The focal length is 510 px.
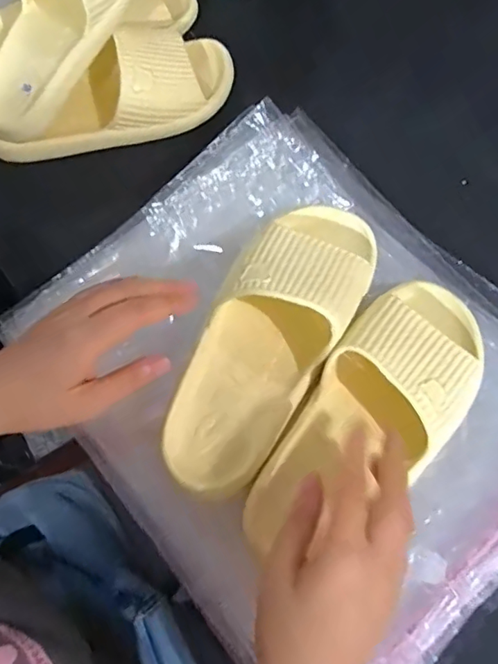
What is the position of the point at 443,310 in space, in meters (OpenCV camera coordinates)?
(0.158, -0.017, 0.417)

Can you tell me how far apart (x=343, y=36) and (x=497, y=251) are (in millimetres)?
297

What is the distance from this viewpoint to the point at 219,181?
45.2 cm

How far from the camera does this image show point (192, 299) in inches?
13.38

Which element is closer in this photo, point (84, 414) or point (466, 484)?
point (84, 414)

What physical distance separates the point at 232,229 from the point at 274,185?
5.3 cm

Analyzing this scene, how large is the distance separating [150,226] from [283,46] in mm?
283

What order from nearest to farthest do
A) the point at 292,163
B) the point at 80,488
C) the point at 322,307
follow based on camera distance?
the point at 322,307 < the point at 292,163 < the point at 80,488

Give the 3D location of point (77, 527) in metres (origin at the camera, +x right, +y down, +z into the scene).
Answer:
(-0.180, 0.205, 0.539)

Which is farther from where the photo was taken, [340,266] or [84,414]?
[340,266]

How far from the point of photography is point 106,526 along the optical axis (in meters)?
0.549

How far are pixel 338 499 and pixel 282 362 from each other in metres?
0.137

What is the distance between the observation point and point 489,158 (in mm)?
511

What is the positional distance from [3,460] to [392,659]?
0.293 metres

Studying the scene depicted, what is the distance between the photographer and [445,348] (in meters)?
0.382

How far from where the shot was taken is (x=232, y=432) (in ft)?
1.255

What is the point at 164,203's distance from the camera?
44.4cm

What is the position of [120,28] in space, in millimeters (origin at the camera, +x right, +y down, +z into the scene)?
(-119, -281, 476)

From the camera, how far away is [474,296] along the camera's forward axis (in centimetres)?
43.7

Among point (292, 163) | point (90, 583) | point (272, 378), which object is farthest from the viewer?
point (90, 583)

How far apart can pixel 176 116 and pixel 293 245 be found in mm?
205

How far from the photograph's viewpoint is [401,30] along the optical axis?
0.595 meters

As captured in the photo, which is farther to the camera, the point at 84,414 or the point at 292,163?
the point at 292,163
